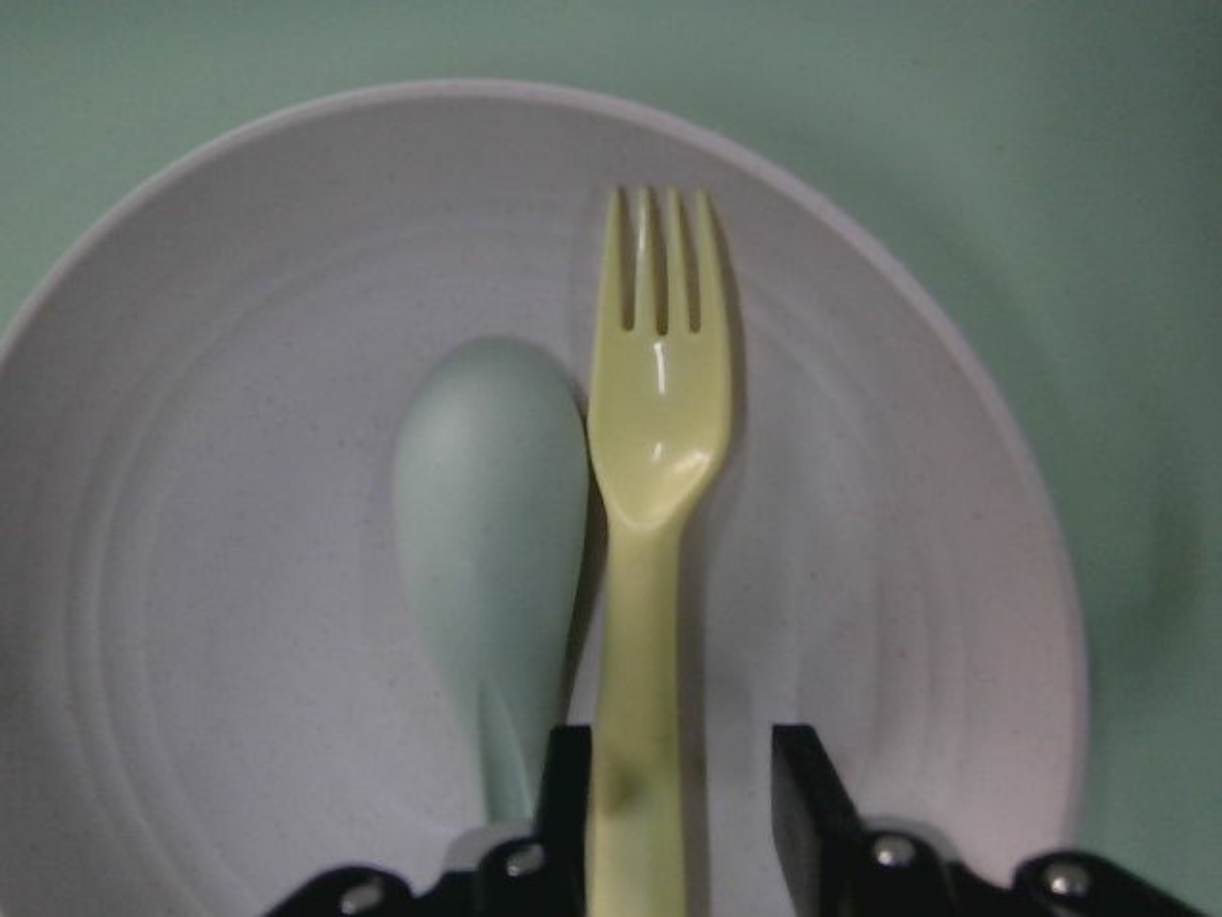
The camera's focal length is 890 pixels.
Query: width of the spoon? Give it in mm. Reply in plain English.
Result: 31 mm wide.
Query: Longest visible extent of the spoon? Give it in mm. Reply in plain English.
Result: Looks like 90 mm.
Query: Now find how far the spoon near (489, 459) is from the plate near (226, 725). Give it in mm. Reply in plain English.
Result: I'd say 83 mm.
